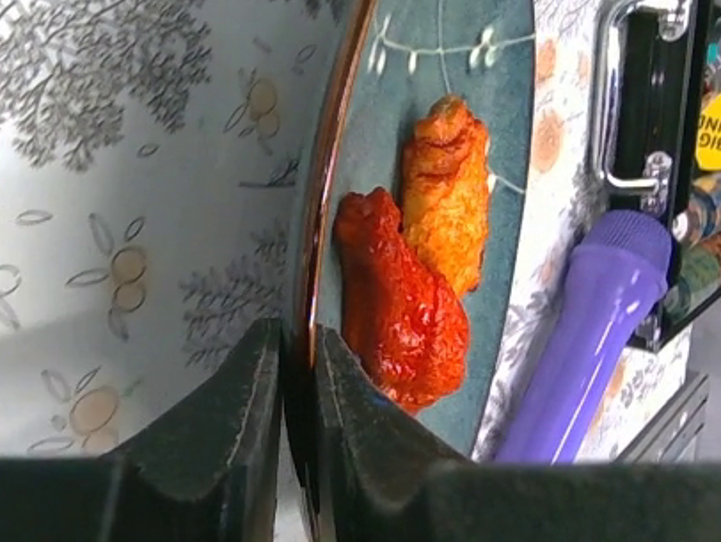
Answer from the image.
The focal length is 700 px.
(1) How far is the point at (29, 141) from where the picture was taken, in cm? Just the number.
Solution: 14.2
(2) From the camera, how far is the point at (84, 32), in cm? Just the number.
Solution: 14.8
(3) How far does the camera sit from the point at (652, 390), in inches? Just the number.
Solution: 22.7
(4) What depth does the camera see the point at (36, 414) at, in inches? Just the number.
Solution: 6.1
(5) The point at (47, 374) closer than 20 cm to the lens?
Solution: Yes.
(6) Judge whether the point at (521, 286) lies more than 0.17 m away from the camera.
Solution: Yes.
